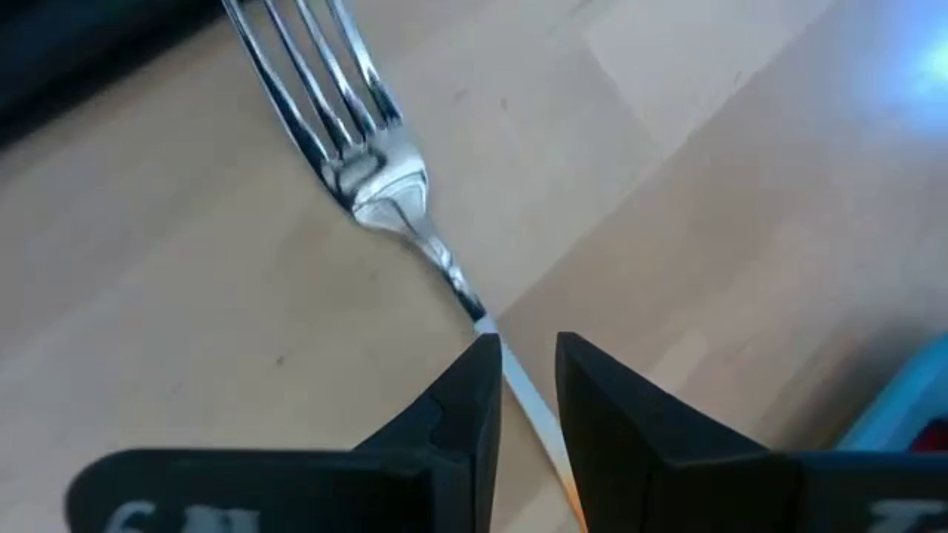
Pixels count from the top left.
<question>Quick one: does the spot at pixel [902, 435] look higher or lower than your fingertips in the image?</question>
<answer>lower</answer>
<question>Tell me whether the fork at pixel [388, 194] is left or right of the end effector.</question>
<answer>left</answer>
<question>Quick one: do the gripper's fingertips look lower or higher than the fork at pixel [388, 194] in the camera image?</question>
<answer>lower</answer>
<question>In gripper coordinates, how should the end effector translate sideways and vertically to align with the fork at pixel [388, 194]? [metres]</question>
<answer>0.033 left and 0.032 up</answer>
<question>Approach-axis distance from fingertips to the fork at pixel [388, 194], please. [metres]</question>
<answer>0.025</answer>
